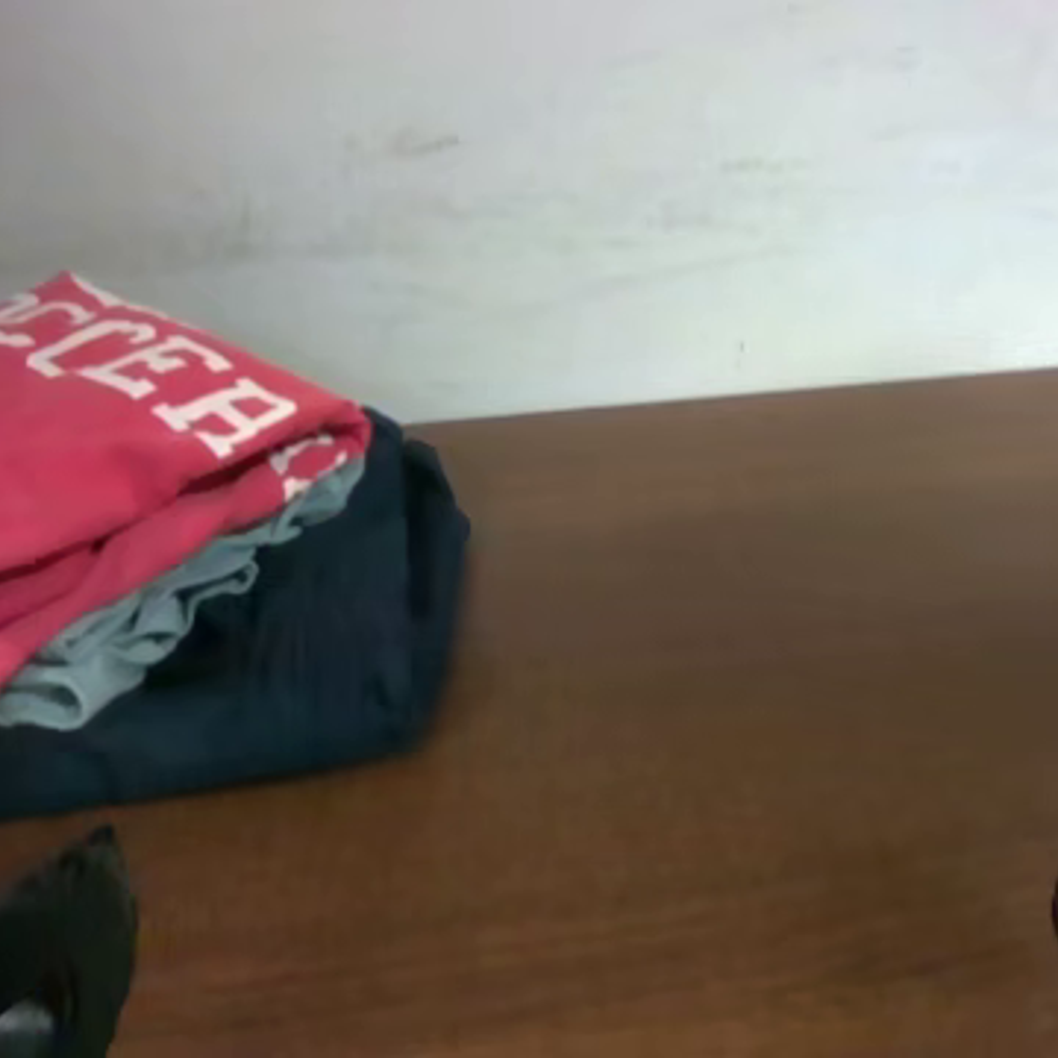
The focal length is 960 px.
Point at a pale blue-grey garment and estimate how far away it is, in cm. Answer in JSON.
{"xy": [92, 662], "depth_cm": 31.8}
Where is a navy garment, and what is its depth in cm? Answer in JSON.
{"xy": [295, 689], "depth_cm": 33.7}
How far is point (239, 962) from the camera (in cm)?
28.1
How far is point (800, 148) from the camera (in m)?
0.561
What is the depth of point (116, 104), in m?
0.520
